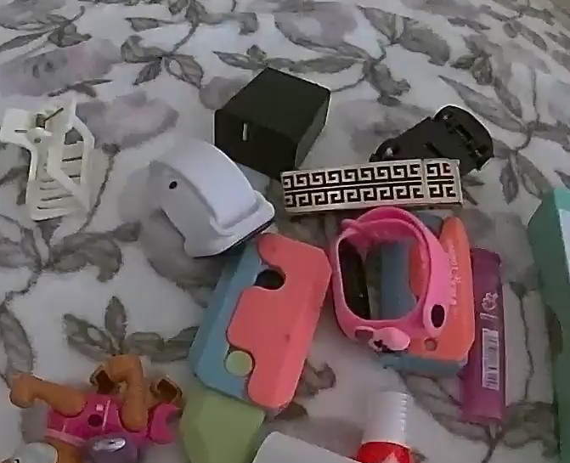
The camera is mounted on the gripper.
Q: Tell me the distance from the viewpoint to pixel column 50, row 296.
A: About 0.207 meters
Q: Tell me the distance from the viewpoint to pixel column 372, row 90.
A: About 0.305 meters
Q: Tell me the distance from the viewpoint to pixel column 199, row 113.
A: About 0.279 meters
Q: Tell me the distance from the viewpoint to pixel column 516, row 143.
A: About 0.299 meters
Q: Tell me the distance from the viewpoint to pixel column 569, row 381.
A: About 0.199 meters
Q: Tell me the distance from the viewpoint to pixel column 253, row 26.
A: About 0.319 meters
